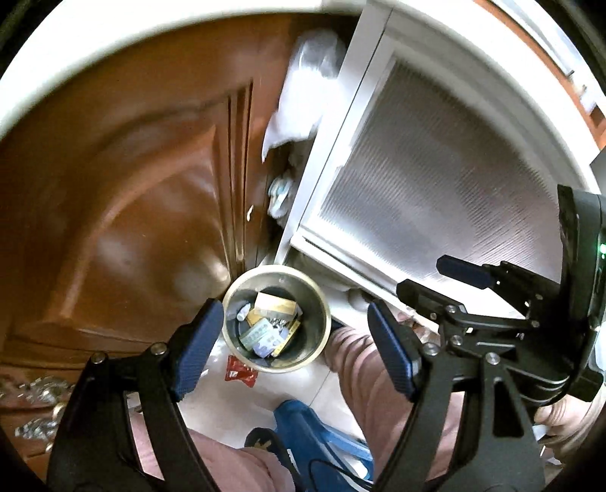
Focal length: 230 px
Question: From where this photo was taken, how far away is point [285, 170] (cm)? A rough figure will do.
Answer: Point [285, 170] appears at a camera distance of 37 centimeters.

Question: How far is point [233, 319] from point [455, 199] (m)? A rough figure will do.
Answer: The Euclidean distance from point [233, 319] to point [455, 199] measures 0.57 meters.

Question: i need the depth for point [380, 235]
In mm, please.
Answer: The estimated depth of point [380, 235] from the camera is 307 millimeters.

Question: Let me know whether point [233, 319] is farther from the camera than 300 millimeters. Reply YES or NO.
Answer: YES

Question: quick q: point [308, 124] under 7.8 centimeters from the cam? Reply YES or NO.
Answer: NO

